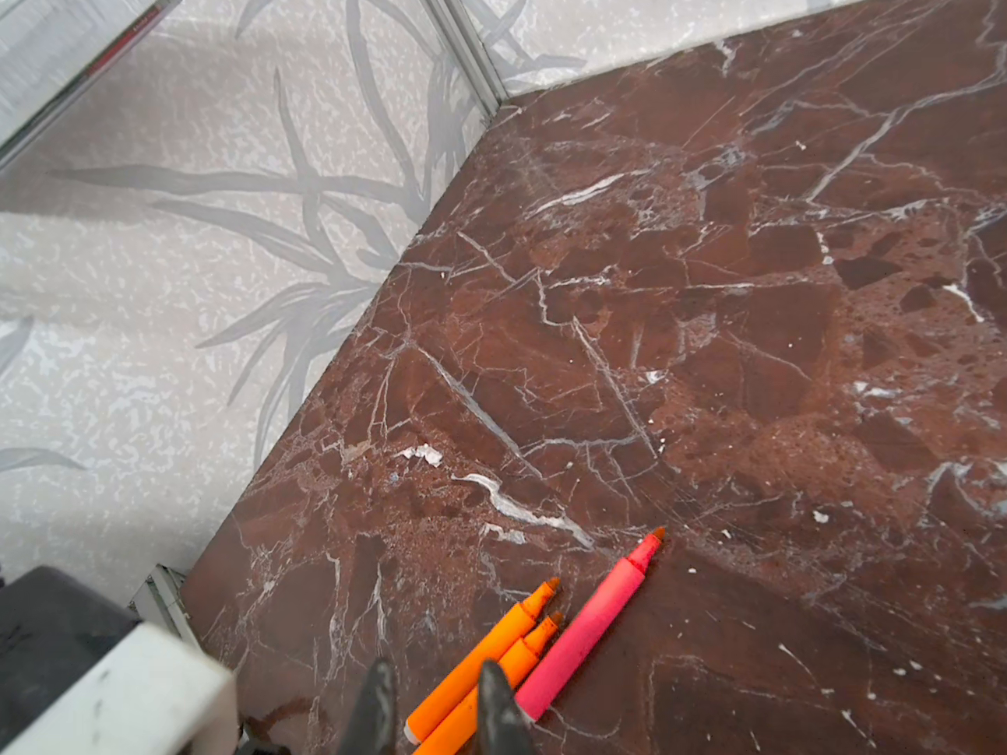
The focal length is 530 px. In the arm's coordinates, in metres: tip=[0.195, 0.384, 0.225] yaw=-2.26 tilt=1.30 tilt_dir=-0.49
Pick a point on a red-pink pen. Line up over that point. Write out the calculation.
Red-pink pen: pixel (586, 633)
Spot straight below the gripper: (421, 684)
Error right in the picture ~ -0.037 m, ignoring height (the point only appears right of the landing spot because of the viewpoint)
Error up in the picture ~ 0.075 m
Picture right, in the arm's axes = (cos(yaw), sin(yaw)) = (cos(-2.26), sin(-2.26)) = (-0.636, -0.772)
Picture up, in the arm's axes = (-sin(yaw), cos(yaw)) = (0.772, -0.636)
Move = error right * picture right + error up * picture up = -0.037 * (-0.636, -0.772) + 0.075 * (0.772, -0.636) = (0.081, -0.019) m
Target = tip + move = (0.195, 0.384) + (0.081, -0.019) = (0.276, 0.365) m
Distance to move = sqrt(0.081**2 + (-0.019)**2) = 0.083 m
Lined up already (within 0.02 m)? 0.083 >= 0.02, so no
